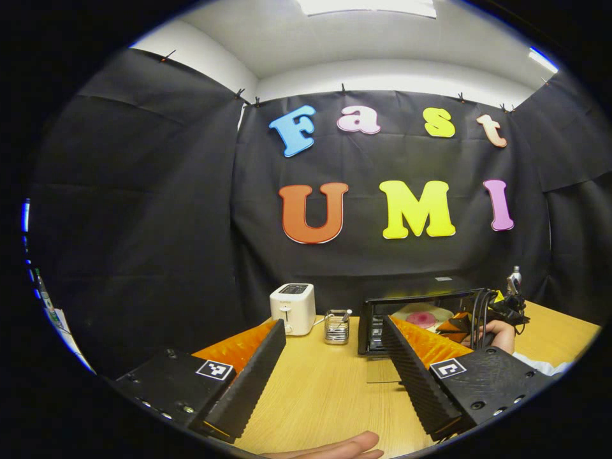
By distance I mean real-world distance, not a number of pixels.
**Based on this photo, what's the distance between pixel (x=389, y=320) and pixel (x=456, y=352)?**
6.2 cm

**What's the as-the-crow-flies distance from pixel (x=429, y=259) to pixel (x=417, y=361)?**
79.7 cm

**How far from pixel (x=207, y=252) is pixel (x=291, y=349)?**
53.0 cm

**how much behind pixel (x=417, y=361) is pixel (x=207, y=252)**
69.3 cm

**How far does pixel (x=456, y=352) lie from the point of view of this shot?**
6.6 cm

